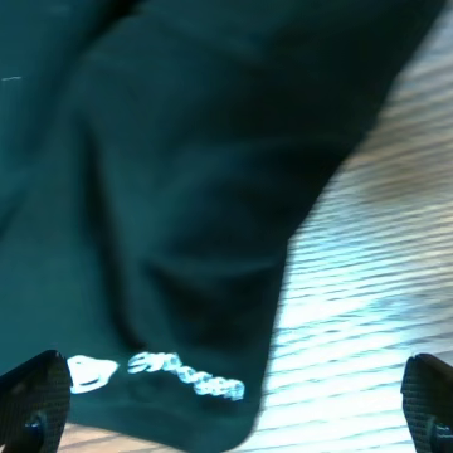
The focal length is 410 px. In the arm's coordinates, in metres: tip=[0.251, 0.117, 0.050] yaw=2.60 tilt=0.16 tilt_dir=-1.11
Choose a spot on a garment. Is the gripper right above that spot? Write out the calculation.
Garment: pixel (101, 144)
Spot straight below the gripper: (257, 268)
Gap right in the picture: about -0.054 m
Gap up in the picture: about 0.043 m
Picture right, in the arm's axes = (cos(yaw), sin(yaw)) = (cos(2.60), sin(2.60)) = (-0.857, 0.516)
Picture up, in the arm's axes = (-sin(yaw), cos(yaw)) = (-0.516, -0.857)
Move = gap right * picture right + gap up * picture up = -0.054 * (-0.857, 0.516) + 0.043 * (-0.516, -0.857) = (0.024, -0.065) m
New position = tip + move = (0.251, 0.117) + (0.024, -0.065) = (0.275, 0.052) m
Length of the move = sqrt(0.024^2 + (-0.065)^2) = 0.069 m
Lined up (within 0.02 m)? 0.069 >= 0.02, so no
